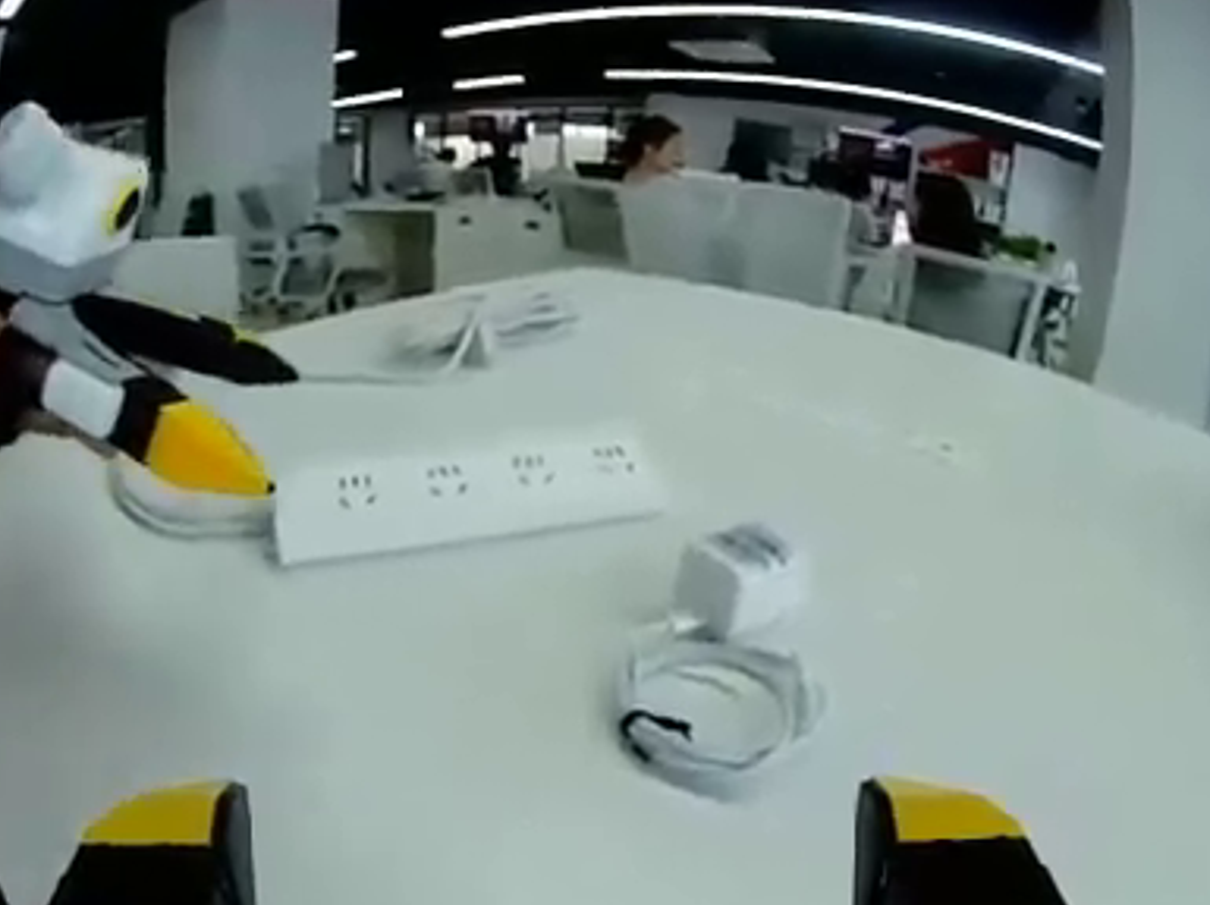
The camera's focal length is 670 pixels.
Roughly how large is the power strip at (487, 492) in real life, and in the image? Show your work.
True size ≈ 20.0 cm
Endpoints: (276, 520), (653, 470)
Size in the image = √((653 − 276)² + (520 − 470)²) = 380 px
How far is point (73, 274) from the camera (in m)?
0.21
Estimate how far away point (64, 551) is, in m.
0.31
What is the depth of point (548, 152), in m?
4.84
